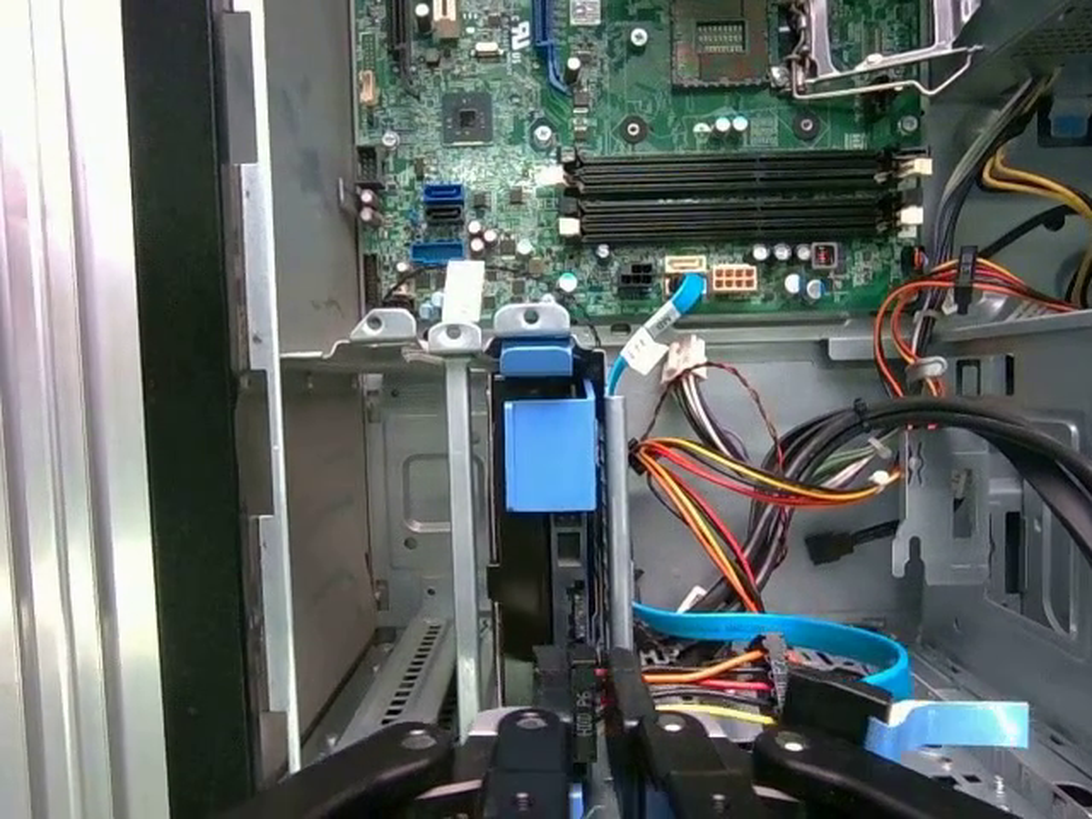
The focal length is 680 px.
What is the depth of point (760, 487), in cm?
23.8
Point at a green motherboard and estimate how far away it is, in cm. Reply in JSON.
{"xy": [574, 144], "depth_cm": 29.1}
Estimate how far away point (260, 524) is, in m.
0.148
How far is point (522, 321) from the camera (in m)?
0.154
